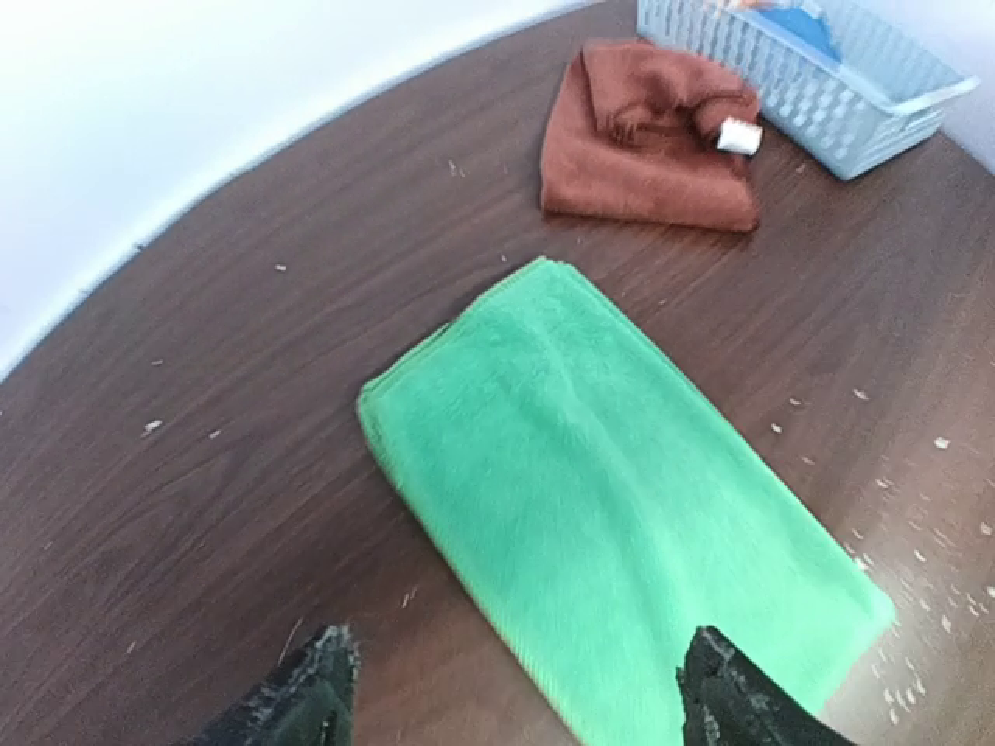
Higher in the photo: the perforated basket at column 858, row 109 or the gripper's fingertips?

the perforated basket at column 858, row 109

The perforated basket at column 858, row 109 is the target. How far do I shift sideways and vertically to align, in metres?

right by 0.250 m, up by 0.154 m

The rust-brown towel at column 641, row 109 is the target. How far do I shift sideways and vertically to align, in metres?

right by 0.091 m, up by 0.133 m

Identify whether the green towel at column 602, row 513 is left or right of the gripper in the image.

right

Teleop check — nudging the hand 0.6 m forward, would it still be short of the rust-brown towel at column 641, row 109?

no

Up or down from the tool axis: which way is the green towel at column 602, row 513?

down

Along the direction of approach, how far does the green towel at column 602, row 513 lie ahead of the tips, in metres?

approximately 0.143 m

